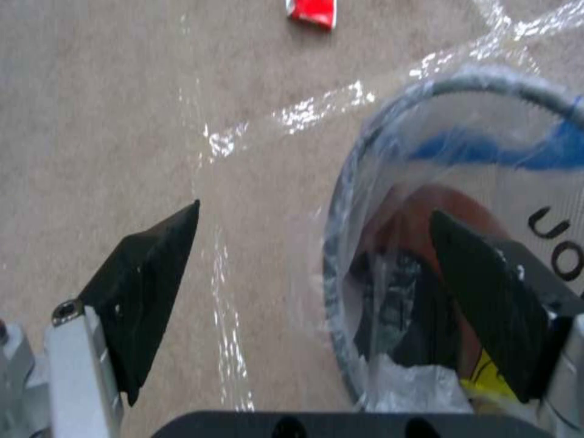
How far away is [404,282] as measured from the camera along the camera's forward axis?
42.7 cm

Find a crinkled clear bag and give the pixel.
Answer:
(389, 152)

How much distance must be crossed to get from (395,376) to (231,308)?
310mm

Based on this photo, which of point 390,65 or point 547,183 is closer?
point 547,183

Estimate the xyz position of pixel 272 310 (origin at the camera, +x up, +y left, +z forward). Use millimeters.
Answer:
(-104, 31, 446)

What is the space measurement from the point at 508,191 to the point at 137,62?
2.111 ft

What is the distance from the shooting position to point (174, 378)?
424mm

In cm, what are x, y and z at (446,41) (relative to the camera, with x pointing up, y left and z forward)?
(25.4, -29.5, 56.6)

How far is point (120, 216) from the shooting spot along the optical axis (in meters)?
0.502

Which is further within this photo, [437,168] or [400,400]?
[437,168]

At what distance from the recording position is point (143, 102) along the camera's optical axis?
1.861 feet

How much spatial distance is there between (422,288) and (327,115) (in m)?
0.270

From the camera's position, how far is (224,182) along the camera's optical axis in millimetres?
509

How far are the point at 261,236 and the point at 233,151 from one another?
0.132 metres

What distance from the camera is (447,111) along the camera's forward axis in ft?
0.769

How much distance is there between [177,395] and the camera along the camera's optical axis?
41.7 cm

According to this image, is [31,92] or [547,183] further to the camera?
[31,92]

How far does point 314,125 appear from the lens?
530 millimetres
